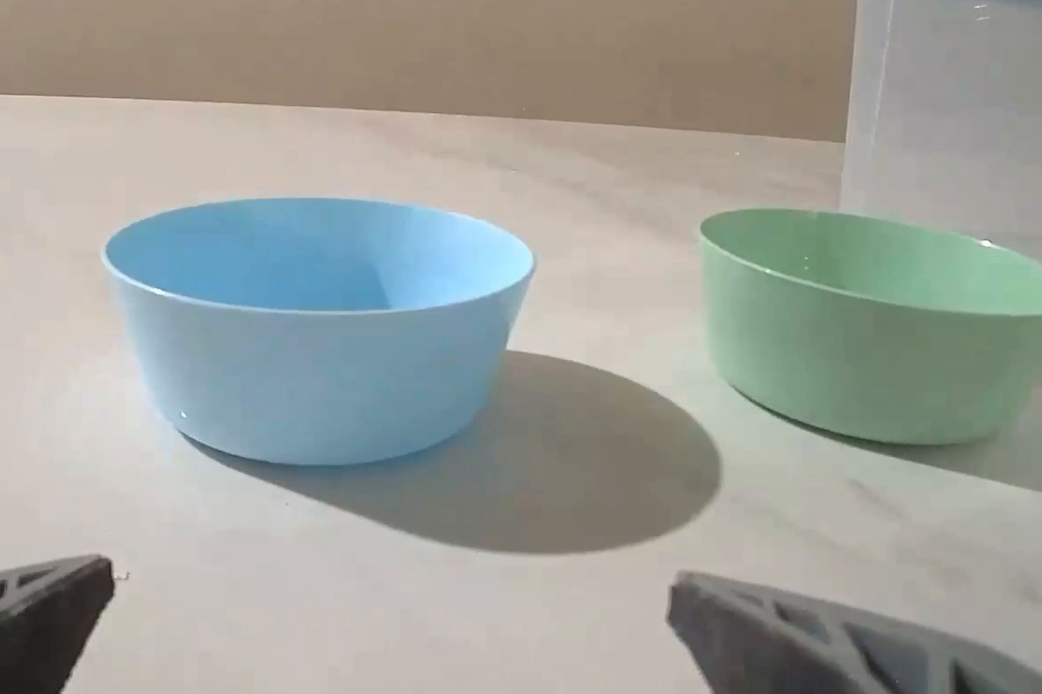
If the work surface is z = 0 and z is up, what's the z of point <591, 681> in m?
Its height is 0.000 metres.
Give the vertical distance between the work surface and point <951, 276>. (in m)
Its height is 0.033 metres.
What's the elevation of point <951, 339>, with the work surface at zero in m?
Its height is 0.039 metres.
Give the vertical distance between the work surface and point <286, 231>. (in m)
Its height is 0.037 metres.
